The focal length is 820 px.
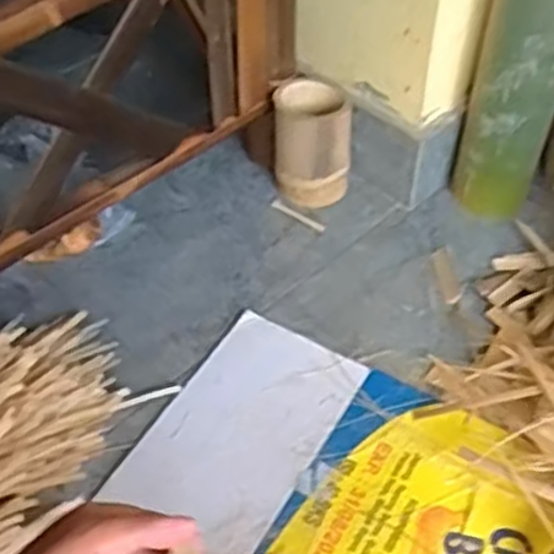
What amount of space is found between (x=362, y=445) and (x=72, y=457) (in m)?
0.258

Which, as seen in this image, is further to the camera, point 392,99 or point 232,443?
point 392,99

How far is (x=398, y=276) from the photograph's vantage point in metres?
0.894

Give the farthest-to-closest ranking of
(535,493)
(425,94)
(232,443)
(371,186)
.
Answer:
1. (371,186)
2. (425,94)
3. (232,443)
4. (535,493)

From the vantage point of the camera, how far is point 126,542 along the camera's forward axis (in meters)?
0.346

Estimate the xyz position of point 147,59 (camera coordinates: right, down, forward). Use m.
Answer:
(-0.178, -0.300, 1.147)

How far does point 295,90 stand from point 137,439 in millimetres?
421

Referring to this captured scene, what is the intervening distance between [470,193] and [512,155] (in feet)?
0.236

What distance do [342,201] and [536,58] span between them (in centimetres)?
27.5

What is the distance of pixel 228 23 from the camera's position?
830mm

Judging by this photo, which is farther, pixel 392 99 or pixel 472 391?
pixel 392 99

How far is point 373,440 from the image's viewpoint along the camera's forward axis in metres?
0.748

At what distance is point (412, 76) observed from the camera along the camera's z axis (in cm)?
87.8

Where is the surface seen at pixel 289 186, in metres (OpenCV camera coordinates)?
(0.015, -0.104, 0.954)

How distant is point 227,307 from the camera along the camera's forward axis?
86.0 cm

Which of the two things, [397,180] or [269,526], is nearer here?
[269,526]

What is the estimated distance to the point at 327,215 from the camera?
965mm

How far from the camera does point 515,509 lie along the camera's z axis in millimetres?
694

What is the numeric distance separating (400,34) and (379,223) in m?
0.214

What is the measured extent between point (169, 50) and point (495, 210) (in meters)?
0.510

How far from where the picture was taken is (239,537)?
68.3 centimetres

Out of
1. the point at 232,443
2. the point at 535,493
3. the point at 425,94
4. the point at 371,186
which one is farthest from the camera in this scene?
the point at 371,186

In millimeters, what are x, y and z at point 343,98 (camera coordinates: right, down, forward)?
(75, -198, 914)
